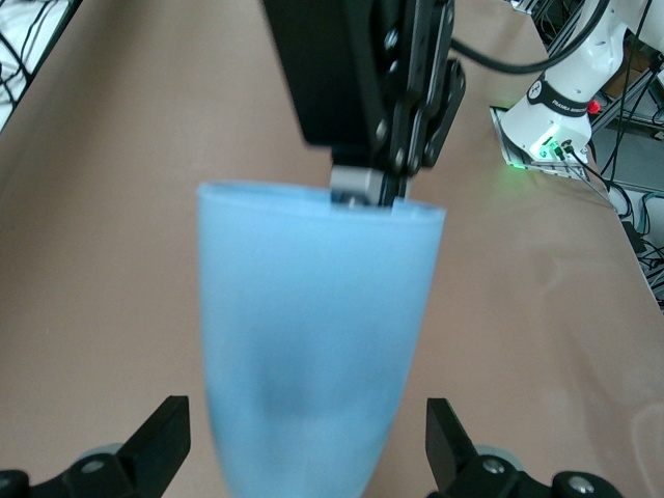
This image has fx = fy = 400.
1. Project the fingertip-to-light-blue plastic tumbler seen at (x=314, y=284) vector onto the approach axis: how long is it (cm)?
1.6
2. Is the pointing axis of your fingers within 2.1 cm of the light-blue plastic tumbler? Yes or no?
no
